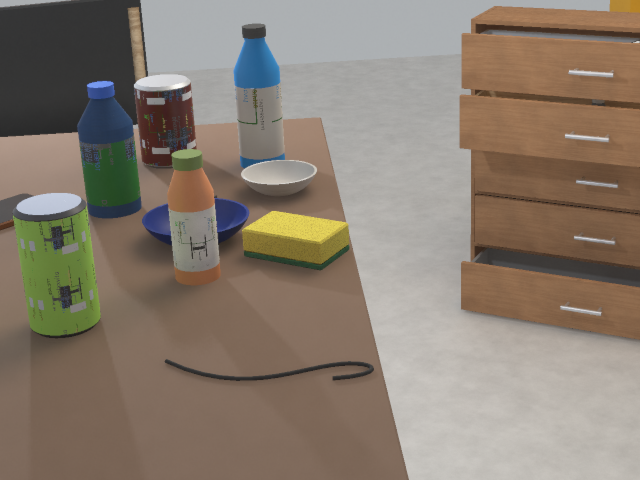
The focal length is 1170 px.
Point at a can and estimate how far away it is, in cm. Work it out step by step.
Position in the image: (57, 264)
Edges: (47, 194), (66, 337)
Size in pixels = √((66 - 47)² + (337 - 194)²) = 144 px
True size ≈ 13.2 cm
Depth = focal length · true size / size in pixels = 1170 · 13.2 / 144 = 107.2 cm
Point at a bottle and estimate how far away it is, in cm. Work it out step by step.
Position in the image: (258, 100)
Edges: (253, 24), (263, 161)
Size in pixels = √((263 - 253)² + (161 - 24)²) = 137 px
True size ≈ 17.5 cm
Depth = focal length · true size / size in pixels = 1170 · 17.5 / 137 = 149.5 cm
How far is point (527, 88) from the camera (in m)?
2.78
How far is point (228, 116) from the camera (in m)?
4.96
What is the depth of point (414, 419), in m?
2.60
